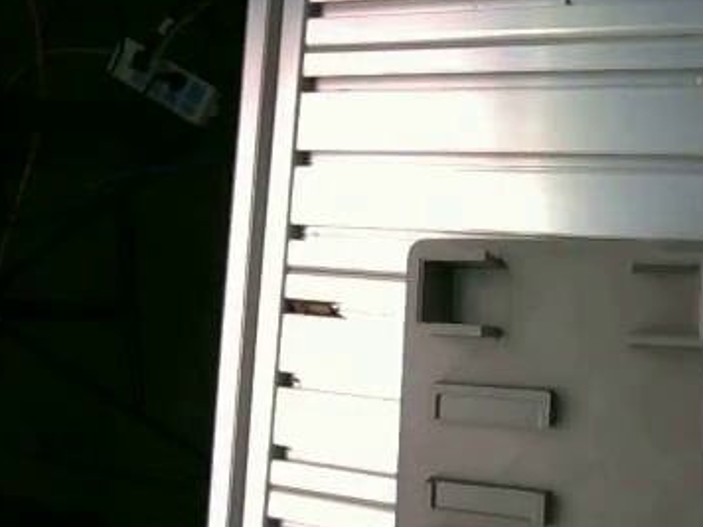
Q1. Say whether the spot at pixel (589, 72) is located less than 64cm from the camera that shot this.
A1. yep

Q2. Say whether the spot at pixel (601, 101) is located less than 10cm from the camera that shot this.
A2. nope

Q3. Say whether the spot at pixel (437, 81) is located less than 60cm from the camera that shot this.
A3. yep

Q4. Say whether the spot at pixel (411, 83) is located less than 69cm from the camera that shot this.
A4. yep

